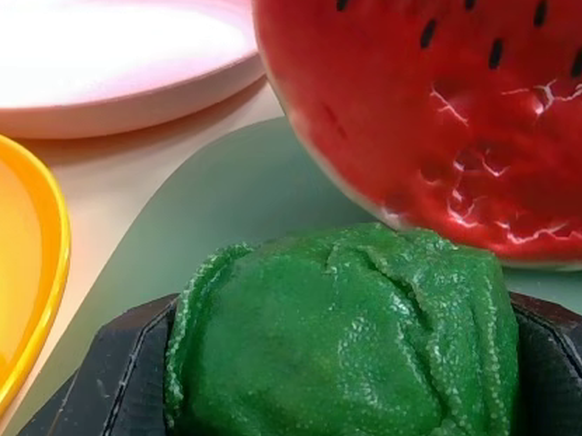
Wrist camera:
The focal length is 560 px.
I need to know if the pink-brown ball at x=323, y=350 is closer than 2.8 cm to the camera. No pink-brown ball visible
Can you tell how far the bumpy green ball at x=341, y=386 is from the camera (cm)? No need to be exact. 7 cm
